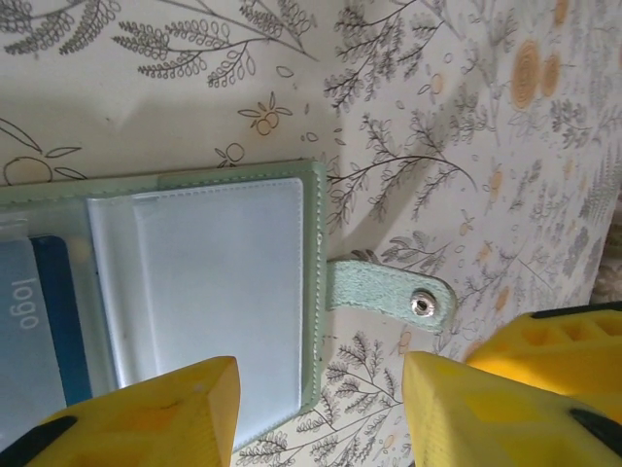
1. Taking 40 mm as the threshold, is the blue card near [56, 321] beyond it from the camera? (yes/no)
Yes
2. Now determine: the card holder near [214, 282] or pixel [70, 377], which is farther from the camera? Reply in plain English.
It's the card holder near [214, 282].
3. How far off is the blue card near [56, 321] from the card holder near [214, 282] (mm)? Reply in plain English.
They're about 40 mm apart.
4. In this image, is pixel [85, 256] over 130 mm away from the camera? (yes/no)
No
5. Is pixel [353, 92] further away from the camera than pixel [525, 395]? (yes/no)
Yes
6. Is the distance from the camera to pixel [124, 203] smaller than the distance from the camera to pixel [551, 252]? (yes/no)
Yes
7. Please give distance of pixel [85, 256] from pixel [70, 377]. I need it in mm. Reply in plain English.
Approximately 31 mm.
